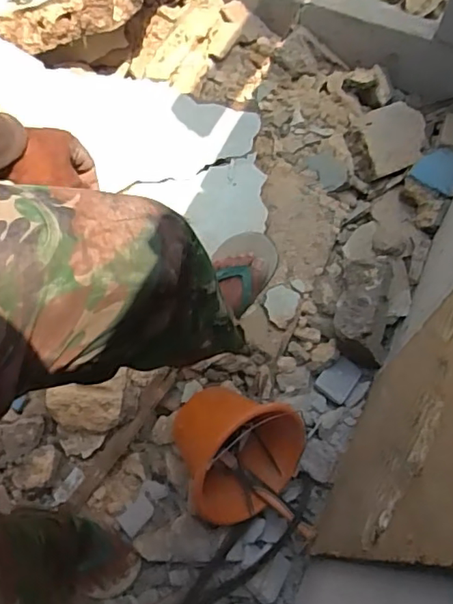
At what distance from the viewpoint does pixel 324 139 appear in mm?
1449

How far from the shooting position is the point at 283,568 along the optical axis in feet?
3.75

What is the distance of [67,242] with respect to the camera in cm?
45.4

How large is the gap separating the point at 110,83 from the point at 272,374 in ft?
2.52

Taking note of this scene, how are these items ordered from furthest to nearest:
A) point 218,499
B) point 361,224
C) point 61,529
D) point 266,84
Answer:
point 266,84 → point 361,224 → point 218,499 → point 61,529

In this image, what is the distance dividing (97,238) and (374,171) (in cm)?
106.3

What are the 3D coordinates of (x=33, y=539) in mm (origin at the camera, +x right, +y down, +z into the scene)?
(-256, 314, 721)

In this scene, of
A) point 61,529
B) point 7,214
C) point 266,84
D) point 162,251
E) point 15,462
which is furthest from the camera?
point 266,84

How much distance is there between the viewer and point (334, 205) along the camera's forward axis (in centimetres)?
139.0

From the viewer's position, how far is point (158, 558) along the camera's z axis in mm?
1051

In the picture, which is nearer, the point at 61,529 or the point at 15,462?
the point at 61,529

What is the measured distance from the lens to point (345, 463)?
117.7 centimetres

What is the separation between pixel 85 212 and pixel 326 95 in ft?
4.14

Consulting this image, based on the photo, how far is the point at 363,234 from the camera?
1345mm

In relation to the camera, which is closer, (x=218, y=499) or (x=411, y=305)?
(x=218, y=499)

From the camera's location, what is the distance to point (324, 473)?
117.3 centimetres

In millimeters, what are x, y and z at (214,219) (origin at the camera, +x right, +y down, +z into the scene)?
(-29, -194, 1279)

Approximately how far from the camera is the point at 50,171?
0.56m

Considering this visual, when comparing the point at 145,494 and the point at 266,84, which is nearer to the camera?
the point at 145,494

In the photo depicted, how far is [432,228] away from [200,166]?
612 millimetres

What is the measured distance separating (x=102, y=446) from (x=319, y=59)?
1240mm

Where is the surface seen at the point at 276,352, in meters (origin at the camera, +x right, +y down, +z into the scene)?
(0.114, 0.114, 1.245)

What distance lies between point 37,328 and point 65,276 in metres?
0.05
